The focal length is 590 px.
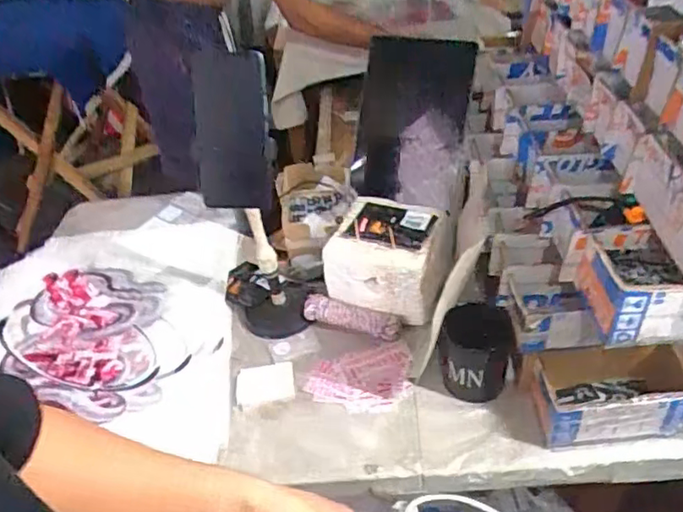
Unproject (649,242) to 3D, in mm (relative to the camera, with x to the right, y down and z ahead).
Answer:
(309, -13, 568)

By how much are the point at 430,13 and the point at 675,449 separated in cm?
169.4

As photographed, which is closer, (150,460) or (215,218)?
(150,460)

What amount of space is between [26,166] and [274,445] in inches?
86.38

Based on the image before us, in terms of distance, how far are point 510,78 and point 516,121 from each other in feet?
0.467

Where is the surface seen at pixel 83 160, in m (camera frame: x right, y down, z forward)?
(-1.047, -0.391, 2.486)

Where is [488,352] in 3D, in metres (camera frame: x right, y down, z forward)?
(0.167, 0.110, 0.660)

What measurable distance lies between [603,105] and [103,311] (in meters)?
0.766

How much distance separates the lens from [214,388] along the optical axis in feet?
2.577

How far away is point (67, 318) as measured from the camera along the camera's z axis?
36.76 inches

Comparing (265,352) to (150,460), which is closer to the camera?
(150,460)

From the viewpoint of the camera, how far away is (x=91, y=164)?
2.497m

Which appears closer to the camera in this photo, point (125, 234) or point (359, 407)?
point (359, 407)

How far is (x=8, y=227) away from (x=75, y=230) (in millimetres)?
1663

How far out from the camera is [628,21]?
1.924 ft

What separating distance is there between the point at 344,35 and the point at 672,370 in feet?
3.442

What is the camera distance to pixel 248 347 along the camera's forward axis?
2.766 ft

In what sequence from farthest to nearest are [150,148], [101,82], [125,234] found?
1. [150,148]
2. [101,82]
3. [125,234]

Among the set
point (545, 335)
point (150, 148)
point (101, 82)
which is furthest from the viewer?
point (150, 148)

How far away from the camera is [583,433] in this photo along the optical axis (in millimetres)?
640

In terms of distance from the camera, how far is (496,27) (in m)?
1.555

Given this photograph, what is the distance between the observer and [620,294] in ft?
1.652

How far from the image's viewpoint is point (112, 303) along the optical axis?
944 millimetres
